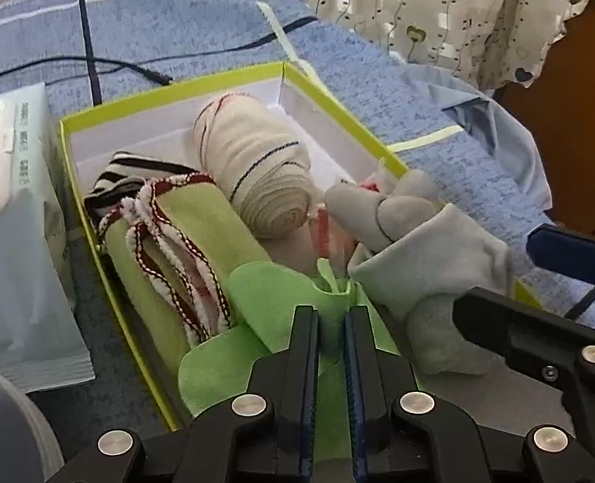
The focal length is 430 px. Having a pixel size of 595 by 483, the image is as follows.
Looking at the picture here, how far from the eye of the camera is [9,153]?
5.83 inches

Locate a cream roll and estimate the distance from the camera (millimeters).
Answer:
(252, 168), 188 millimeters

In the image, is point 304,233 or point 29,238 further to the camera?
point 304,233

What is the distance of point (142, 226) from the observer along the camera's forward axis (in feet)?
0.478

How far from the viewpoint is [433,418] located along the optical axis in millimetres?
74

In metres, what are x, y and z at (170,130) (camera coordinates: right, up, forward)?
(-0.079, 0.068, 0.252)

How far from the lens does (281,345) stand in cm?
13.1

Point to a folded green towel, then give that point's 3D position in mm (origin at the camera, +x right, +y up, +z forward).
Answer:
[175,259], at (-40, -6, 139)

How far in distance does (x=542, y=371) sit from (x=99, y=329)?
0.172 m

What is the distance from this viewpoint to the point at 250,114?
0.207 m

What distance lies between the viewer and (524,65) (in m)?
0.736

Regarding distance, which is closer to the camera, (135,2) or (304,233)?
(304,233)

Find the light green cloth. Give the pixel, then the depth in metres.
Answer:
(259, 294), 0.136 metres

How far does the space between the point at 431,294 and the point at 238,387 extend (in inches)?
3.06

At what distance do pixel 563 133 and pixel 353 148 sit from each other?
2.606 ft

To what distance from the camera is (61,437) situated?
5.62 inches

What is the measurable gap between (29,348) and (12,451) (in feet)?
0.156

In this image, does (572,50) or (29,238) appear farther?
(572,50)

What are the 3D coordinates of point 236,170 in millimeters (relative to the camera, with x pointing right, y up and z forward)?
(-28, 31, 189)

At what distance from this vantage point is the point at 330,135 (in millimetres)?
258
